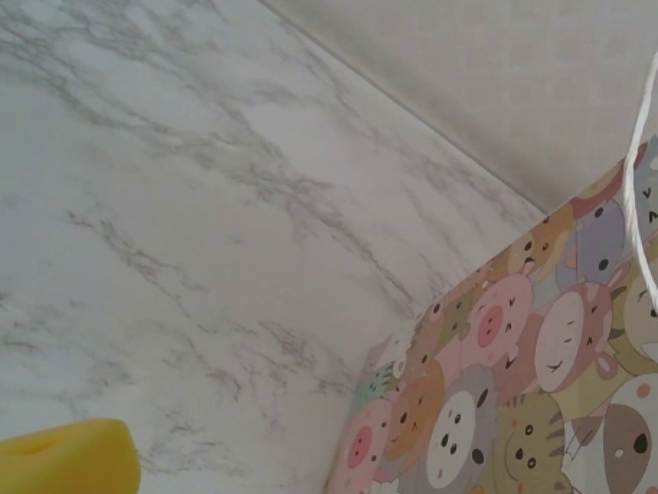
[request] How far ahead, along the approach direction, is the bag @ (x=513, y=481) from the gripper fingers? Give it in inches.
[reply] 3.5 in
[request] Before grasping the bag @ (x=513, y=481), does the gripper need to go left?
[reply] No
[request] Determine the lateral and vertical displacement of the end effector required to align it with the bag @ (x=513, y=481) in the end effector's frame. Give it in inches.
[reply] Right: 1.5 in, down: 4.2 in
